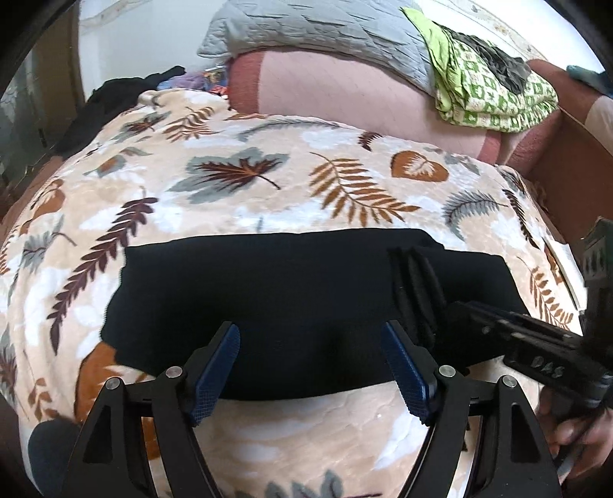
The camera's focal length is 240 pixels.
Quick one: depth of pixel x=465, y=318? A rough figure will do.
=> 0.14 m
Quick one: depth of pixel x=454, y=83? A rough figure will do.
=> 0.34 m
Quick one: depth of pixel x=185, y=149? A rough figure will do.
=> 0.33 m
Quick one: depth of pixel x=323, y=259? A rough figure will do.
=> 0.21 m
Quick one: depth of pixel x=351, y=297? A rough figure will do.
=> 0.19 m
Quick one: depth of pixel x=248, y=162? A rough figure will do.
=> 0.32 m
